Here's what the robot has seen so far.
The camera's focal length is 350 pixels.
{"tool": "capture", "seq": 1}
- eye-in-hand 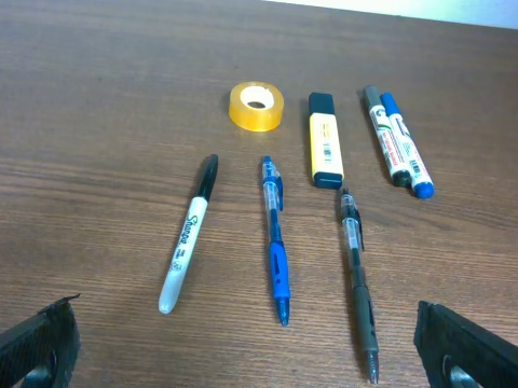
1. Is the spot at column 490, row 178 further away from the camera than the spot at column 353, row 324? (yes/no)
yes
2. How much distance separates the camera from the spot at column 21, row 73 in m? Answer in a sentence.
That's 0.354 m.
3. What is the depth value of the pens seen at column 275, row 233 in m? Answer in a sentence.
It's 0.252 m away.
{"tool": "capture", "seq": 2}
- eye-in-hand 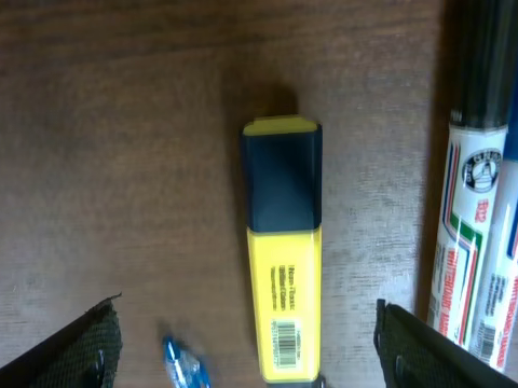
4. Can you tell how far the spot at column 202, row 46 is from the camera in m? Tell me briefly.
0.107 m or so.
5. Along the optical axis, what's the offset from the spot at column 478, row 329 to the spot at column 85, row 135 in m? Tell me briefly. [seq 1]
Estimated 0.230 m.
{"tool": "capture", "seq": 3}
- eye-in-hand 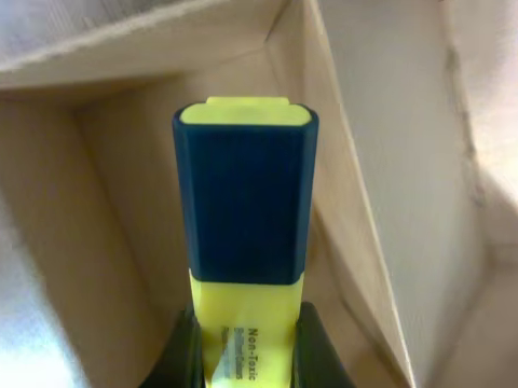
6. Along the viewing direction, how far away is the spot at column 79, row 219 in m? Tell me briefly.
About 0.192 m.
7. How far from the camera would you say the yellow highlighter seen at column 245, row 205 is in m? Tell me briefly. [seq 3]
Estimated at 0.064 m.
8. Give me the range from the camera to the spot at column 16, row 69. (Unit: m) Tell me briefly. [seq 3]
Close to 0.124 m.
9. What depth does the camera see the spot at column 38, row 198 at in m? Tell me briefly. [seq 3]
Approximately 0.162 m.
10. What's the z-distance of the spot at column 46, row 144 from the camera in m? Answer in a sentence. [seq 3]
The spot at column 46, row 144 sits about 0.180 m away.
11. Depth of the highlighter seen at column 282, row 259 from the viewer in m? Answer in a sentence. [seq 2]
It's about 0.119 m away.
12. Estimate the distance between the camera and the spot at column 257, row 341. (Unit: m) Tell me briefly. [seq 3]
0.072 m or so.
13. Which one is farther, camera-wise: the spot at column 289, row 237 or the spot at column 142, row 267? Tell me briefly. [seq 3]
Farther: the spot at column 142, row 267
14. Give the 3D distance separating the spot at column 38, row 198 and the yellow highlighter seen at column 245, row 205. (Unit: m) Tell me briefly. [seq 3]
Roughly 0.141 m in a straight line.
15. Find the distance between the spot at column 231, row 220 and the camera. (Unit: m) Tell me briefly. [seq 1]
0.265 m or so.
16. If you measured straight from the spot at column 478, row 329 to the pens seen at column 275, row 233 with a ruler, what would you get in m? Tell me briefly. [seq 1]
~0.180 m
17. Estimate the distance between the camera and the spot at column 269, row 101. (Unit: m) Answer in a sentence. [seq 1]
It's 0.342 m away.
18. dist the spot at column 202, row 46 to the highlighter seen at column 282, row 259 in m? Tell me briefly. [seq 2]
Looks like 0.073 m.
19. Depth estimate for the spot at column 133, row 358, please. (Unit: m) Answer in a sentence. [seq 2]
The camera is 0.164 m from the spot at column 133, row 358.
